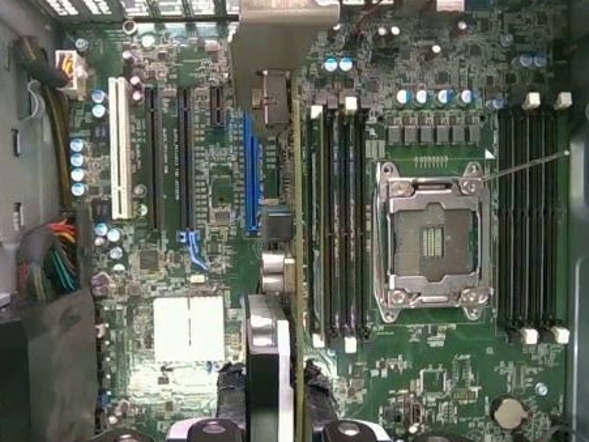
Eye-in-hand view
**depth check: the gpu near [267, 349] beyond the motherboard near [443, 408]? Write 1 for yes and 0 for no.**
0

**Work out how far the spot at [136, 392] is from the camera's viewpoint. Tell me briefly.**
About 32.3 centimetres.

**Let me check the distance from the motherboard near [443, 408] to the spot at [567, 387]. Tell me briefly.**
The distance is about 8.3 centimetres.

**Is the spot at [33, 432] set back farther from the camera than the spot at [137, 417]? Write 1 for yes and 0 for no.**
0

